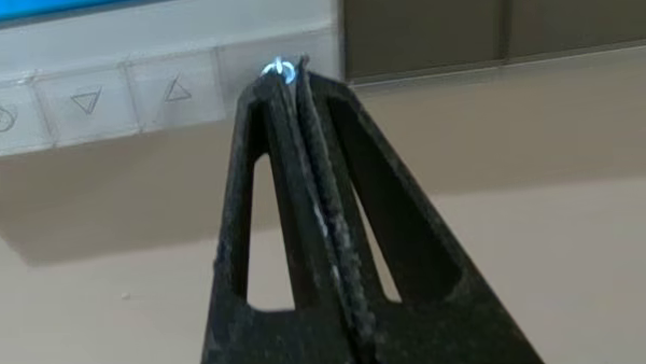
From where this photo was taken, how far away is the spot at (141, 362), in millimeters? Roughly 183 mm
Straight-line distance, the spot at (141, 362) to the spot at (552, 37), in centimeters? Roughly 12.7 cm
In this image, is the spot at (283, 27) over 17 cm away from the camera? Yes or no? No
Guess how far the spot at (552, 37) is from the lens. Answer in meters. Roughly 0.131 m
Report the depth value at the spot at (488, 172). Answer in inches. Roughly 6.6 in
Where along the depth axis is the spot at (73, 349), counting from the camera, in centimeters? Roughly 17.6 cm
